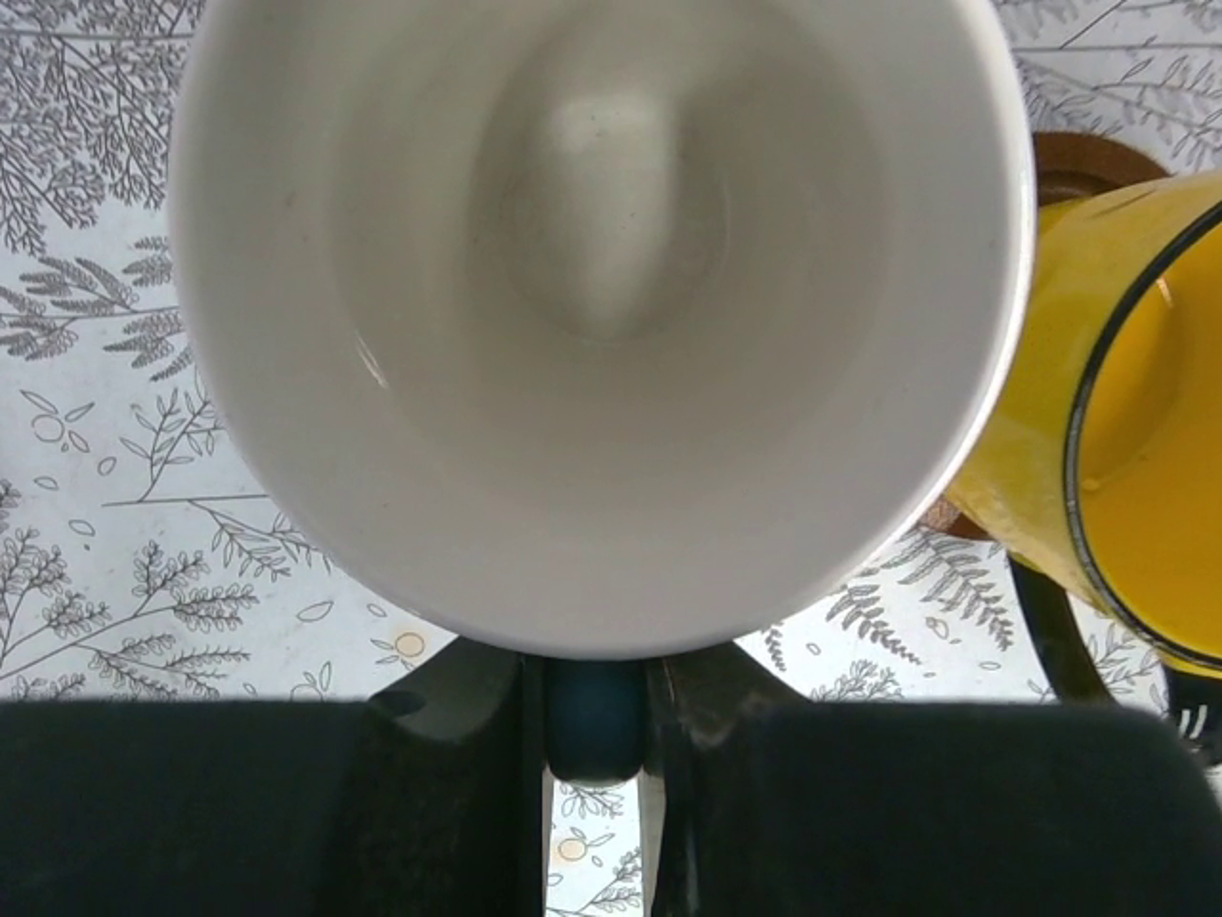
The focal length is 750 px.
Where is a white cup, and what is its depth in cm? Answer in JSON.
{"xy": [604, 314], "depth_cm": 14.4}
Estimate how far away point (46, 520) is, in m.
0.21
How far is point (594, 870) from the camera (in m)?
0.25
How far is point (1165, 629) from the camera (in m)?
0.13
